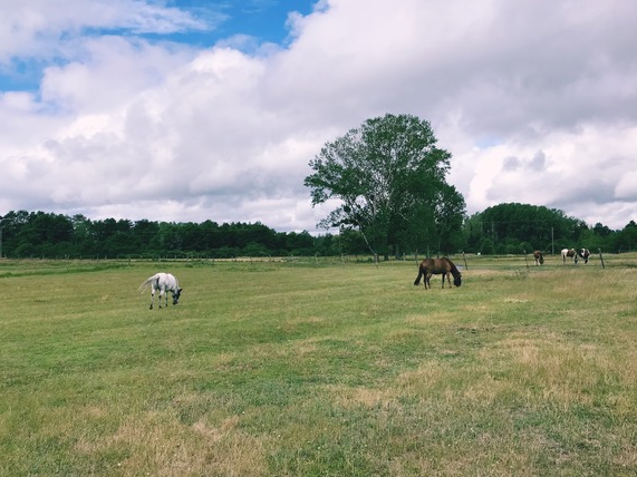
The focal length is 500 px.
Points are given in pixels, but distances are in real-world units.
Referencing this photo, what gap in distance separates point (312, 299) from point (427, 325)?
30.5 ft

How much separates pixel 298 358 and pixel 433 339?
384 cm

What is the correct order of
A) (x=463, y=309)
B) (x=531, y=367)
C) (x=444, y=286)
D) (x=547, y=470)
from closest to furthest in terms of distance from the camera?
(x=547, y=470) < (x=531, y=367) < (x=463, y=309) < (x=444, y=286)

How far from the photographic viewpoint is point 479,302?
66.6 ft

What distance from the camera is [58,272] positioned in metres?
54.1

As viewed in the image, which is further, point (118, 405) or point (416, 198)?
point (416, 198)

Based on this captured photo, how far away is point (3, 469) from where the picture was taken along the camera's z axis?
571 centimetres

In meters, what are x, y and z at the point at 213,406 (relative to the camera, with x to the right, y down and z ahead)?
(-1.64, 2.63, 7.82)

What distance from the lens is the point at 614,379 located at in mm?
8352

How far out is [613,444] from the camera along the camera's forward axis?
5.87 meters

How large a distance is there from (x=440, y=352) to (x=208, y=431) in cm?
631

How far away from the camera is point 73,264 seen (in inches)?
2899

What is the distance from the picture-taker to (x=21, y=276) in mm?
47647

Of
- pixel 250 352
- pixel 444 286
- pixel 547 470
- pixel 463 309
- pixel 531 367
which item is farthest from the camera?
pixel 444 286

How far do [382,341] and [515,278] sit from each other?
829 inches

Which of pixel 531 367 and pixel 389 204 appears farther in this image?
pixel 389 204

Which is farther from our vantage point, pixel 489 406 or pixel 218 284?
pixel 218 284

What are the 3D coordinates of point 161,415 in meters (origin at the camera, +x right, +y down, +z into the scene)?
(-2.30, 2.59, 7.34)

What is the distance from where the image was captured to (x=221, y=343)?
13313mm

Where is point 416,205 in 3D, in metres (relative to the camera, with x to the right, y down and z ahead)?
(14.46, -4.84, 72.91)

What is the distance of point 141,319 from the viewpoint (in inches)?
725

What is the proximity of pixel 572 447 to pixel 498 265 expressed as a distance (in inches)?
1792

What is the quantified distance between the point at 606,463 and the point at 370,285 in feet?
81.9
